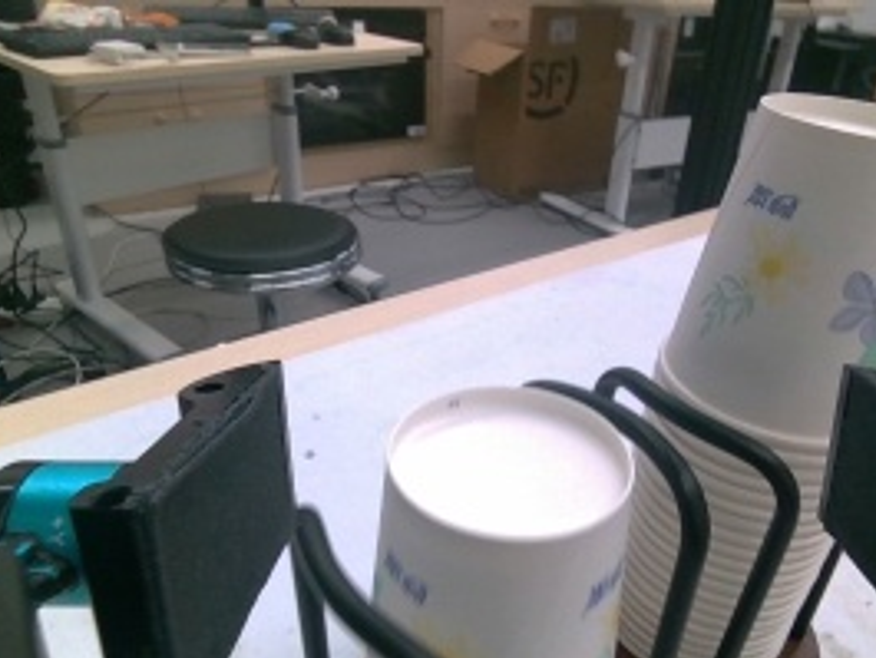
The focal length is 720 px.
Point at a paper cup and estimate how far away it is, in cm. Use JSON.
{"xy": [811, 279], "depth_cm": 18.0}
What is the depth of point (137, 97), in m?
1.676
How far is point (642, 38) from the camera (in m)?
2.152
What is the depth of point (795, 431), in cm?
19.7
